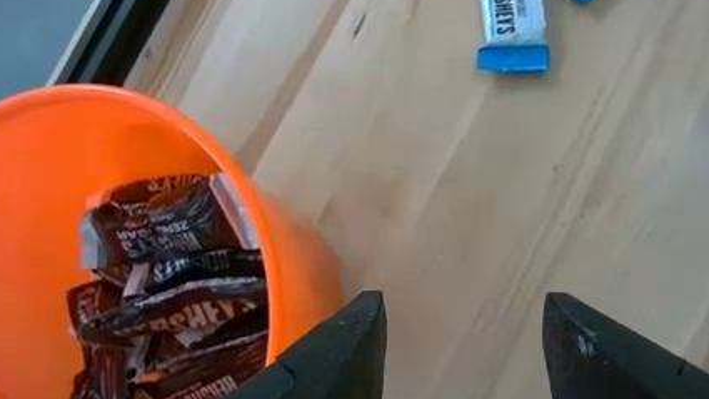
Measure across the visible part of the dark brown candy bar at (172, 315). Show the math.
Real size ≈ 1.6 cm
Edge pixels: (168, 290), (175, 332)
Size in pixels = √((175 − 168)² + (332 − 290)²) = 43 px
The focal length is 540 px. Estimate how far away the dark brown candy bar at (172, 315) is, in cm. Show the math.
Distance = focal length × real size ÷ size in pixels = 540 × 1.6 ÷ 43 = 20.1 cm
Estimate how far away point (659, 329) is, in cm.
24.0
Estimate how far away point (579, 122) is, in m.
0.255
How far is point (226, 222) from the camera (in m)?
0.196
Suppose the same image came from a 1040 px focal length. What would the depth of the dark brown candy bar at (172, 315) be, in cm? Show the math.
Distance = focal length × real size ÷ size in pixels = 1040 × 1.6 ÷ 43 = 38.7 cm
